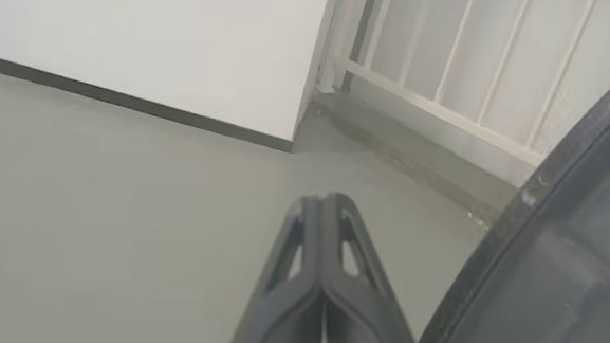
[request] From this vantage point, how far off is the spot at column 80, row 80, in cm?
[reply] 153
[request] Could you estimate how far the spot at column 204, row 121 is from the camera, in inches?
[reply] 62
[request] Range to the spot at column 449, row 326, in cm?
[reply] 18
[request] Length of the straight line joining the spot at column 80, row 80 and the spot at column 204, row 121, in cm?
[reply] 37
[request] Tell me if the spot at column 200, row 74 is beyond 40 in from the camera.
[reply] yes
